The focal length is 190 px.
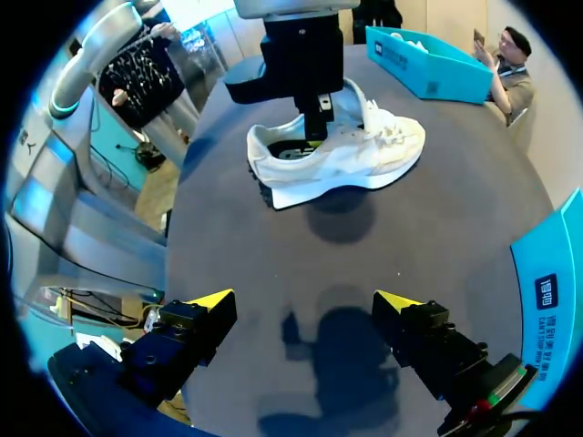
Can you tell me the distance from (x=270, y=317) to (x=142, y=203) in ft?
7.63

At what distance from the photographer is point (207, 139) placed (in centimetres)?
43.2

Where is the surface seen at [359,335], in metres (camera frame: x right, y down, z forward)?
(0.070, 0.142, 0.207)

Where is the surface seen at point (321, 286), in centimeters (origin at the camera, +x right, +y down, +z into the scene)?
(2.2, 8.2, 24.2)

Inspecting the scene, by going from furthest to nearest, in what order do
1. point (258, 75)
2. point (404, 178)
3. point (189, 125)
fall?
1. point (189, 125)
2. point (404, 178)
3. point (258, 75)

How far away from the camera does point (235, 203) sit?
322 millimetres

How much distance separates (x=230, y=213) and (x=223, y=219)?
17 mm

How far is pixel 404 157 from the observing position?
0.802ft

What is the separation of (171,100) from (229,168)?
1013mm

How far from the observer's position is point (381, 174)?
0.26 meters

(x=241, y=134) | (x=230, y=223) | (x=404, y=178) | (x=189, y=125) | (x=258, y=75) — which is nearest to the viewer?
(x=258, y=75)

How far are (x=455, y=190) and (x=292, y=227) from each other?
0.28 metres

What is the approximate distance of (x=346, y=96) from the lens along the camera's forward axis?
0.20m

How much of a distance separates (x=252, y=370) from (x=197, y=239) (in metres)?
0.24

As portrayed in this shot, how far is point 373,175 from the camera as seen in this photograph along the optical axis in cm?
25.9

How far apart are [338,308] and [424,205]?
199 mm

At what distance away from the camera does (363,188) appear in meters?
0.28

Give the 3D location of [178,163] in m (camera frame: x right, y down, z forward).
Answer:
(-0.911, -0.440, 1.126)

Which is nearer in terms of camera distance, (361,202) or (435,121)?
(361,202)

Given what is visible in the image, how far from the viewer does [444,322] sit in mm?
63

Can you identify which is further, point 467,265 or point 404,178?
point 404,178

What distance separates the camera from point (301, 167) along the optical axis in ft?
0.74
